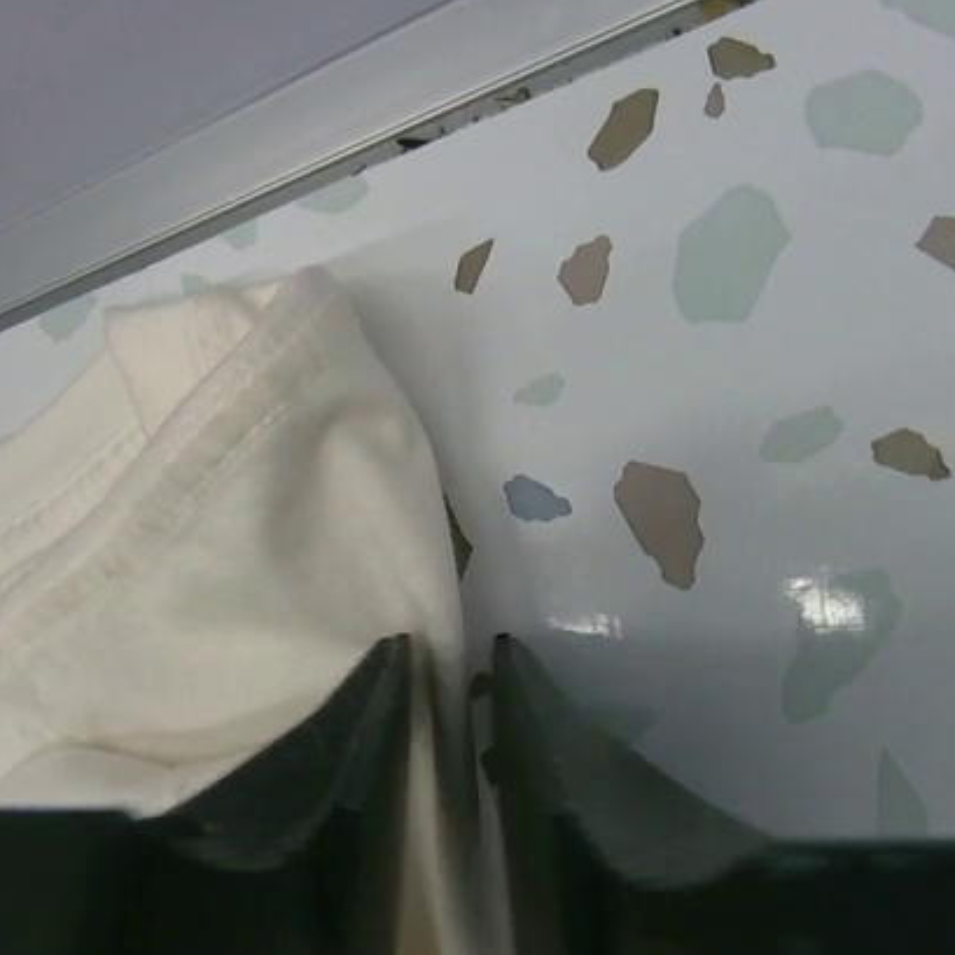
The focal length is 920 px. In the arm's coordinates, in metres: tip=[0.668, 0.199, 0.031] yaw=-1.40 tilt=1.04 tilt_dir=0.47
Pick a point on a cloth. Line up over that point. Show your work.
Cloth: at (85, 619)
Where the gripper would land: (451, 662)
Error right in the image ≈ -0.072 m
Error up in the image ≈ 0.006 m
Image right, in the arm's axes = (cos(yaw), sin(yaw)) = (cos(-1.40), sin(-1.40)) = (0.170, -0.985)
Image up, in the arm's axes = (-sin(yaw), cos(yaw)) = (0.985, 0.170)
Move = error right × image right + error up × image up = -0.072 × (0.170, -0.985) + 0.006 × (0.985, 0.170) = (-0.006, 0.072) m
Target = tip + move = (0.668, 0.199) + (-0.006, 0.072) = (0.662, 0.271) m
Length of the move = √((-0.006)² + 0.072²) = 0.072 m
Lined up before moving (within 0.02 m)? 0.072 ≥ 0.02, so no
